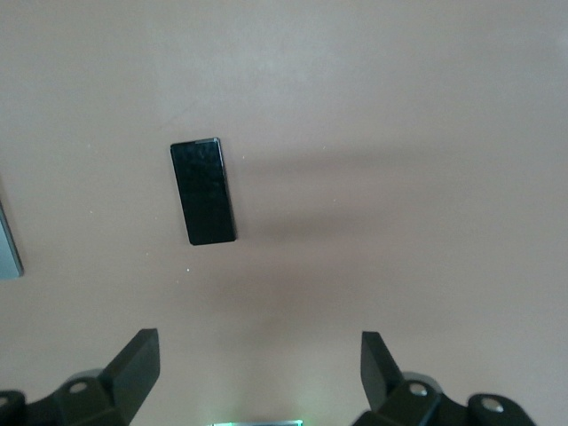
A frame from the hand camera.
the slim black phone at (198, 159) grasp width (inches) = 2.8
the slim black phone at (198, 159) overall length (inches) = 6.1
the slim black phone at (198, 159) z distance from camera (inches) = 19.3
